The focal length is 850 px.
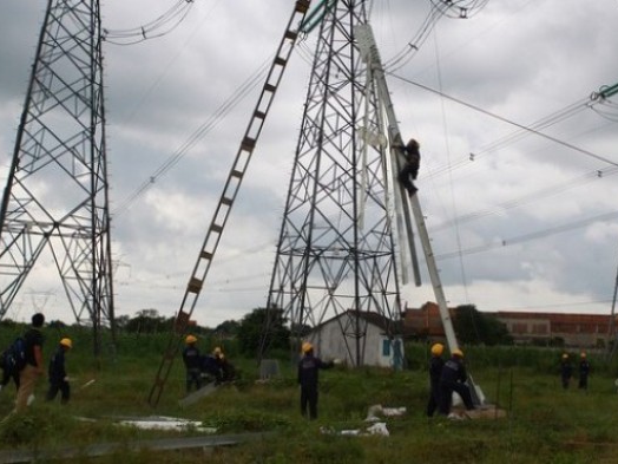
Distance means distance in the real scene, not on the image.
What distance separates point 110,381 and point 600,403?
14.3m

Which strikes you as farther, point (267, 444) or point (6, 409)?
point (6, 409)

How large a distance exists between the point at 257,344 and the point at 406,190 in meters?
31.2

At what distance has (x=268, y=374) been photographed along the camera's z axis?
28.0 m

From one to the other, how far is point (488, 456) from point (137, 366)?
23931mm

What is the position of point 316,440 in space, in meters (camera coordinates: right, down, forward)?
(0.11, 2.88, 11.72)

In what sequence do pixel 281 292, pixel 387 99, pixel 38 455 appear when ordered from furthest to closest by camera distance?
pixel 281 292, pixel 387 99, pixel 38 455

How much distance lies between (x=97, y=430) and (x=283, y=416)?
3.54 m

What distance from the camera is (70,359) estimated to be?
31910mm

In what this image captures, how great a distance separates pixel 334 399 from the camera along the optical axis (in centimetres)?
2123

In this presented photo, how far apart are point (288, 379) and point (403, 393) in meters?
5.36

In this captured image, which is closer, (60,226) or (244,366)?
(60,226)

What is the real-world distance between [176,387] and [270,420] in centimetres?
1223

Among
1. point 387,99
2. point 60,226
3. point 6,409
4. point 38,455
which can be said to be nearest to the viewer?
point 38,455

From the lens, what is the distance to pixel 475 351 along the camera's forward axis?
5052 centimetres

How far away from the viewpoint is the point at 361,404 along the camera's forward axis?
2003 centimetres

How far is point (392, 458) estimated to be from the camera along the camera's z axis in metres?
10.9

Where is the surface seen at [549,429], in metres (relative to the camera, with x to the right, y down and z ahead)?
(4.14, 3.40, 14.50)

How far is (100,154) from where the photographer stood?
3117 cm

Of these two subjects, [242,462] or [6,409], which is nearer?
[242,462]

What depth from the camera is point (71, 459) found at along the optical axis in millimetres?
9797

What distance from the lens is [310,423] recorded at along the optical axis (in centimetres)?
1454

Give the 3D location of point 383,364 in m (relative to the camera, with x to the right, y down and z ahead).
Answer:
(4.06, 7.17, 45.99)
